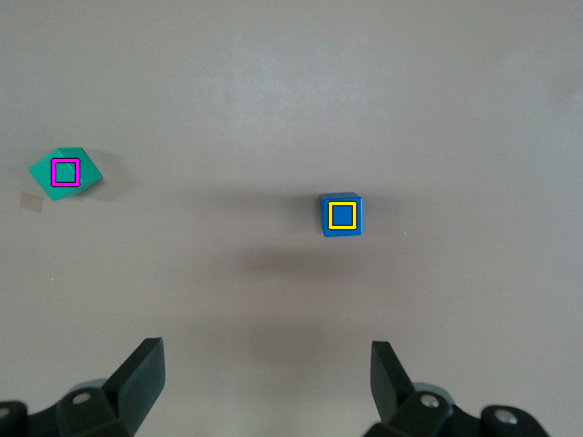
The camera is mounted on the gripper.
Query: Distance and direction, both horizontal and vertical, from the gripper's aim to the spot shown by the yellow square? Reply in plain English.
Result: The planar move that aligns the end effector with the spot shown by the yellow square is 0.075 metres to the right and 0.032 metres up.
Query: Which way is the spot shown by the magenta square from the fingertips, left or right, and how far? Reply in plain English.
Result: Measured sideways from the fingers, the position of the spot shown by the magenta square is 0.267 metres to the left.
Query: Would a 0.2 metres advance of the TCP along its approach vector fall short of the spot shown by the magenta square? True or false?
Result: True
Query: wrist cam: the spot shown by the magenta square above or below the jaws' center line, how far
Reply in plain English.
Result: In the gripper frame, the vertical correction needed to align with the spot shown by the magenta square is 0.087 metres up.
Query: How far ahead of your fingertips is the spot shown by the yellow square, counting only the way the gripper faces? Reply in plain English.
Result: The spot shown by the yellow square lies ahead of the gripper tips, along the gripper axis, by 0.290 metres.
